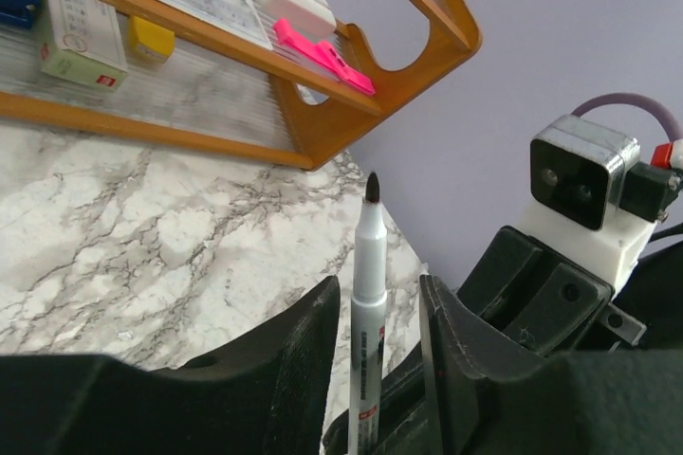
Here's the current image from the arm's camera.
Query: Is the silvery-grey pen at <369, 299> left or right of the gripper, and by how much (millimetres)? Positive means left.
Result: +1
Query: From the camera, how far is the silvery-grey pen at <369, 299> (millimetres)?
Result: 112
